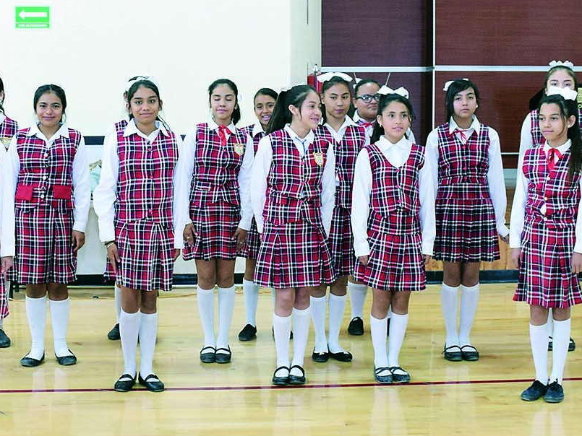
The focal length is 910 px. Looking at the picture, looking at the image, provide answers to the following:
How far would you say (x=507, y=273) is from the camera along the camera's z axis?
6.91m

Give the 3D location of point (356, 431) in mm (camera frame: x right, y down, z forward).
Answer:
(244, 806, 3489)

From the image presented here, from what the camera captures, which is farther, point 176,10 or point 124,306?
point 176,10

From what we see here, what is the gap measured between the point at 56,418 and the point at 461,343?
207 cm

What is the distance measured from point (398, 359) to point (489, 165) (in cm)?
110

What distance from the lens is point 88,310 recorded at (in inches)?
228

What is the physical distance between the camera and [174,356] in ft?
15.2

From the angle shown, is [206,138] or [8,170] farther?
[206,138]

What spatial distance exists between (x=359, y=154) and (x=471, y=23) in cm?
493

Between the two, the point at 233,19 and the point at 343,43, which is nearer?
the point at 233,19

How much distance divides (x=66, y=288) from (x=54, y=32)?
2354 mm

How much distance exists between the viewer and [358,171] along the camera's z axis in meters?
4.01

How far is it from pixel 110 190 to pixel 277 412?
1.20 meters

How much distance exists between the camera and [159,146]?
398cm

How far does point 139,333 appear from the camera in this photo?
405 cm

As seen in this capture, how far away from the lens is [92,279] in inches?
259

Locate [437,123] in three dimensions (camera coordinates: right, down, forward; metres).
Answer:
(1.41, -0.92, 8.85)

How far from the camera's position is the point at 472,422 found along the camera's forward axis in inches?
143

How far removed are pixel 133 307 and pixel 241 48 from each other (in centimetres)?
285

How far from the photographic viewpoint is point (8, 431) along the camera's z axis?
3472mm

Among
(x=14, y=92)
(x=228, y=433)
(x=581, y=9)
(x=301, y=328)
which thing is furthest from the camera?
(x=581, y=9)

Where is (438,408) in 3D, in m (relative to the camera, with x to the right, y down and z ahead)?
(0.60, 0.78, 3.80)

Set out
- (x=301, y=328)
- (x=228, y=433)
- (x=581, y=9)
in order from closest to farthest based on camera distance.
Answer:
1. (x=228, y=433)
2. (x=301, y=328)
3. (x=581, y=9)
